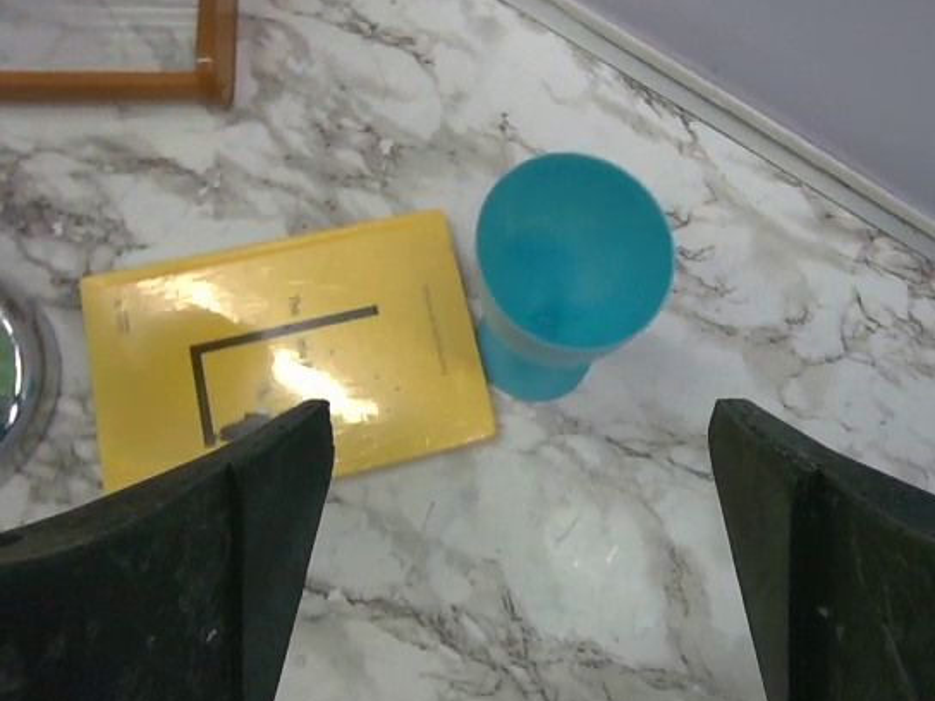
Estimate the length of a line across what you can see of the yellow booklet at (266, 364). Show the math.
Physical span ~ 21.4 cm
Endpoints: (95, 398), (469, 326)
Span in the image = sqrt((469 - 95)**2 + (398 - 326)**2) = 381 px
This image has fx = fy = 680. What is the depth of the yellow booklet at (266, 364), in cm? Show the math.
Depth = focal length * physical span / span in the image = 680 * 21.4 / 381 = 38.2 cm
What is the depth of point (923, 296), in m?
0.476
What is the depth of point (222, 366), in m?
0.388
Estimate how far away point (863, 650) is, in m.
0.080
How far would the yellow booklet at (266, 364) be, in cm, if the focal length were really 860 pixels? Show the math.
Depth = focal length * physical span / span in the image = 860 * 21.4 / 381 = 48.3 cm
